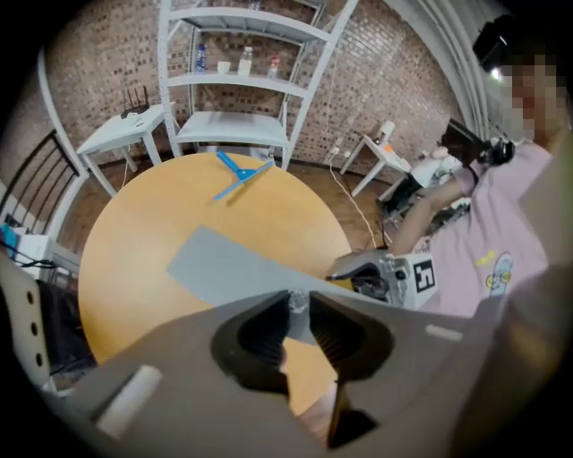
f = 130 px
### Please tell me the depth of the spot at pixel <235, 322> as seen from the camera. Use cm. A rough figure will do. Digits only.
6

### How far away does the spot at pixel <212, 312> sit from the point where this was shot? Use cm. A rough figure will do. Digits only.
7

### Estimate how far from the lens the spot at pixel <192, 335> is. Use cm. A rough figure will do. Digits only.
4

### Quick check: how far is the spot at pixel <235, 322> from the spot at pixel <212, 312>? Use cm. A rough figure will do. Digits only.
2

